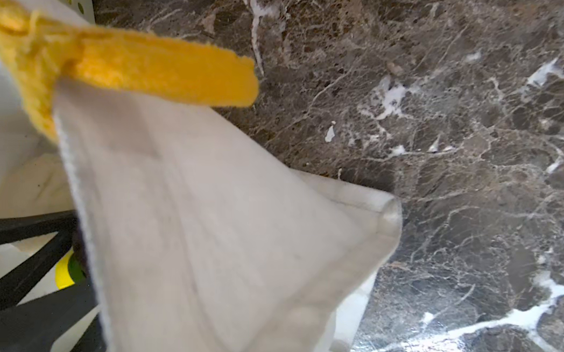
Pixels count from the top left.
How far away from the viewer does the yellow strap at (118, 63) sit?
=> 65 mm
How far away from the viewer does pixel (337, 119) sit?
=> 281 mm
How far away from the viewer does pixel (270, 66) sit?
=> 287 mm
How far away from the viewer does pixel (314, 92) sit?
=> 283 mm
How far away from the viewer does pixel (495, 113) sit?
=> 267 mm
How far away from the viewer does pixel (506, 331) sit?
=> 262 mm
